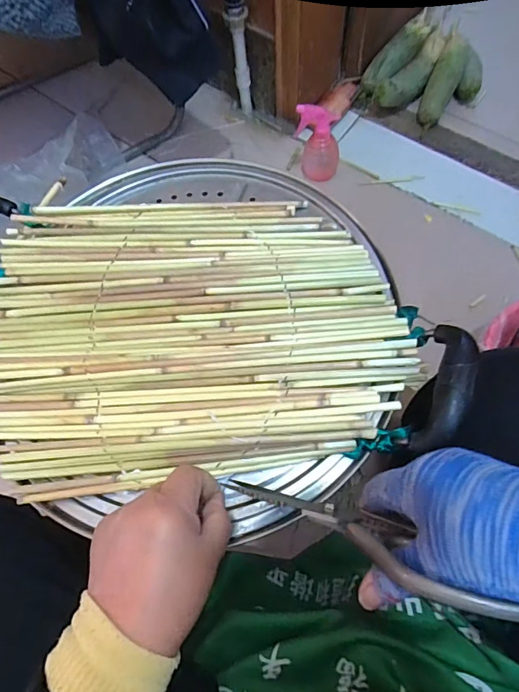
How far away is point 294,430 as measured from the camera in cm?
32.1

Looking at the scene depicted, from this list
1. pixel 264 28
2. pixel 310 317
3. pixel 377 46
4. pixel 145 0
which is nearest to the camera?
pixel 310 317

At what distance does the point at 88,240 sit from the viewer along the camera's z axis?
40.0 centimetres

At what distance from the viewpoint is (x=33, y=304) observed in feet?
1.30

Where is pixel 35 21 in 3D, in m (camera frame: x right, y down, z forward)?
(-0.353, -0.513, 0.700)

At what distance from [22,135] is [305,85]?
758mm

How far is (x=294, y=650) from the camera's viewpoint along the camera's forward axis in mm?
311

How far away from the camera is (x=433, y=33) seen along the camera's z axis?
1.08 meters

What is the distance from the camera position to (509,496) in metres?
0.22

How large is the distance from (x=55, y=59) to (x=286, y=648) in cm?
144.4

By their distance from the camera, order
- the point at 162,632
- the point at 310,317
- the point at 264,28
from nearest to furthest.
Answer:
the point at 162,632, the point at 310,317, the point at 264,28

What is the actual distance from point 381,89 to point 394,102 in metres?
0.04

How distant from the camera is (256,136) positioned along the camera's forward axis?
3.606 feet

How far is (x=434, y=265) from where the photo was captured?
929 mm

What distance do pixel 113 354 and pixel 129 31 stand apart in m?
0.61

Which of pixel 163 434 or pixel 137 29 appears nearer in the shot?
pixel 163 434

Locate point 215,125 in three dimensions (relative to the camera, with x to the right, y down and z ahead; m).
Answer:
(-0.112, -0.554, 1.112)

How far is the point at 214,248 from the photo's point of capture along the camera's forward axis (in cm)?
40.8

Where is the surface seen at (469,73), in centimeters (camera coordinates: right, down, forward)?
(48.8, -63.3, 103.0)

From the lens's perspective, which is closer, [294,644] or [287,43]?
[294,644]

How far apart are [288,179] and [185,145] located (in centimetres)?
74.9

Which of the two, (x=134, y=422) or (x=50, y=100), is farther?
(x=50, y=100)

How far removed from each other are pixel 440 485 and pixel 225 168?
1.210 feet
